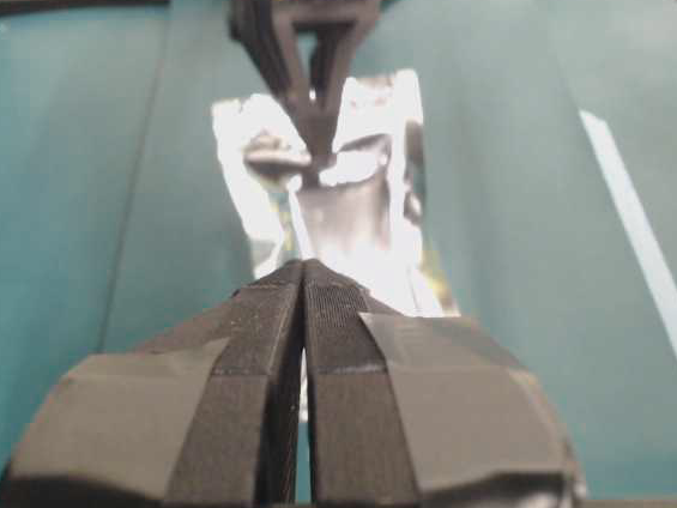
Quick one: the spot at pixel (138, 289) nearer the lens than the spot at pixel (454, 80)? yep
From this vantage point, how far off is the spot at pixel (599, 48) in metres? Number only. 0.641
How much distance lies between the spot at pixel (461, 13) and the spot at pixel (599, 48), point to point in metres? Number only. 0.122
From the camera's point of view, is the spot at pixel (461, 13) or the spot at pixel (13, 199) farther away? spot at pixel (461, 13)
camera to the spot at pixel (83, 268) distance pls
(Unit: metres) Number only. 0.528
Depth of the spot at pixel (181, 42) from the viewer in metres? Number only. 0.674
